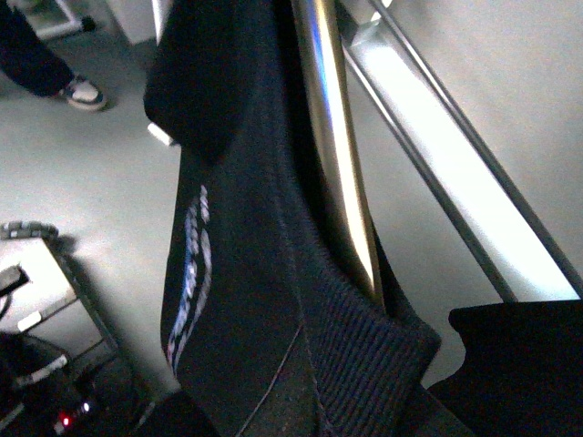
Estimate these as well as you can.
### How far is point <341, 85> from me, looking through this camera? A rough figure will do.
It's about 3 in away.

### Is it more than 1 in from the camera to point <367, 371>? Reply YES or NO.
YES

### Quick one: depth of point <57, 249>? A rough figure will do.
Roughly 40 in from the viewpoint.

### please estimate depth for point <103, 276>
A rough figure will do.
Depth: 41 in.

